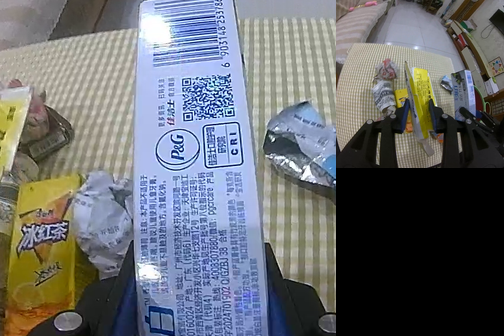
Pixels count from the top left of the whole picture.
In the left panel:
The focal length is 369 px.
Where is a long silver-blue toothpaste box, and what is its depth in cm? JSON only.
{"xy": [193, 118], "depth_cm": 11.3}
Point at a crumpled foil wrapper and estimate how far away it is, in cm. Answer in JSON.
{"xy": [319, 150], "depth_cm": 23.0}
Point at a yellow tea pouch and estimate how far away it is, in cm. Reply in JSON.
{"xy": [44, 239], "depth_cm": 23.2}
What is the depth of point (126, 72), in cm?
35.9
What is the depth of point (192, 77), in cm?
11.9
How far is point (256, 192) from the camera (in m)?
0.10
